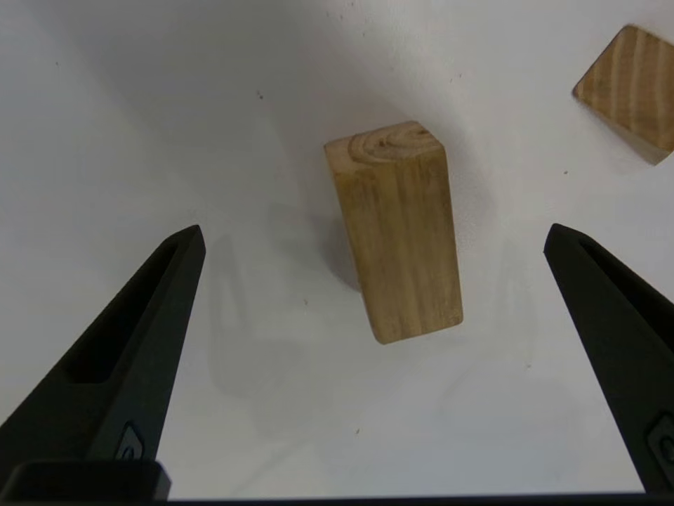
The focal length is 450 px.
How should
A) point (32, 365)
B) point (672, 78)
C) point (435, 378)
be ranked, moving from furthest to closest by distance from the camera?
point (435, 378) > point (32, 365) > point (672, 78)

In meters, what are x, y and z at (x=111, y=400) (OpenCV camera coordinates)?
(-0.035, 0.023, 0.070)

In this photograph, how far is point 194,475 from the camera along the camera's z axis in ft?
0.675

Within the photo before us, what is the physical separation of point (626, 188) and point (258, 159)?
133 mm

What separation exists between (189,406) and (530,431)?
0.169 meters

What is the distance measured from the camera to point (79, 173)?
0.133m

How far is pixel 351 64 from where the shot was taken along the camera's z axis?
0.421 ft

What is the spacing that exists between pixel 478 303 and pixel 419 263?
6.4 centimetres

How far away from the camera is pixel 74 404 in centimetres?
6.9

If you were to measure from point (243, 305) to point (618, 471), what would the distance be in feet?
0.832

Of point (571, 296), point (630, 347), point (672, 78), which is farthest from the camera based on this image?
point (672, 78)

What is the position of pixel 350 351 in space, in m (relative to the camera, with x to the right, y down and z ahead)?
(0.006, 0.040, 0.182)

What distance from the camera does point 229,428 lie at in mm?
194

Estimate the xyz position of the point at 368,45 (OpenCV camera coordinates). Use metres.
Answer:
(0.009, -0.058, 0.127)

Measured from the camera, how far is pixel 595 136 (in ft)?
0.495

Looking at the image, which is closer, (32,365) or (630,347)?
(630,347)

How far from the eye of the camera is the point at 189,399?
0.598 ft

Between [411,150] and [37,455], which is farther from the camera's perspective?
[411,150]

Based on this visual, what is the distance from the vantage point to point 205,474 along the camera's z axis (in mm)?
207

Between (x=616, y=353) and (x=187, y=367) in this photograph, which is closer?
(x=616, y=353)

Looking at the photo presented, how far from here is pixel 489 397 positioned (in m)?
0.210

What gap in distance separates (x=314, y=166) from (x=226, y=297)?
0.186 ft

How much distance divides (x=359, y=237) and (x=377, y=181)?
0.053ft
